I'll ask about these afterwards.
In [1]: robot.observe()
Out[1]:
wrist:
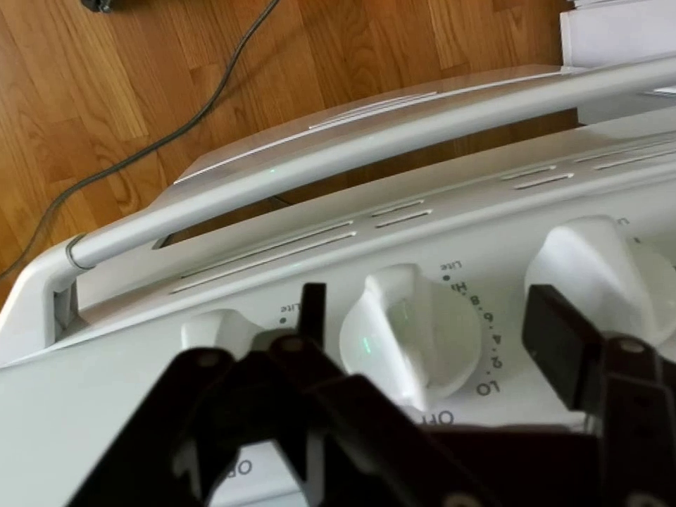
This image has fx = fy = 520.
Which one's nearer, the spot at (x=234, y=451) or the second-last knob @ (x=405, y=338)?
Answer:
The spot at (x=234, y=451).
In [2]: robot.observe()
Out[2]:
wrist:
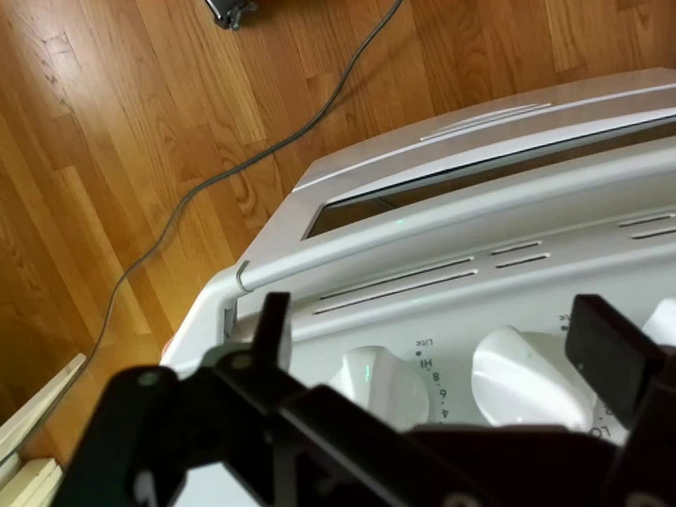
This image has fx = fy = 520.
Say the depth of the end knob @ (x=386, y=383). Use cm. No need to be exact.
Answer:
23 centimeters.
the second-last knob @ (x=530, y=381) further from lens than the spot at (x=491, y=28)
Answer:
No.
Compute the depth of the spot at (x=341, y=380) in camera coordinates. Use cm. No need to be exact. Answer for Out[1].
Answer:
10 centimeters.
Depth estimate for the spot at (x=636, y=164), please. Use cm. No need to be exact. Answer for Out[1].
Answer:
27 centimeters.
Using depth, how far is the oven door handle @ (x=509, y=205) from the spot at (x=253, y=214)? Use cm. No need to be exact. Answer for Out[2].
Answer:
93 centimeters.
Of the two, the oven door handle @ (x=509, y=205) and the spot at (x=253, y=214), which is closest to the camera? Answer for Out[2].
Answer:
The oven door handle @ (x=509, y=205).
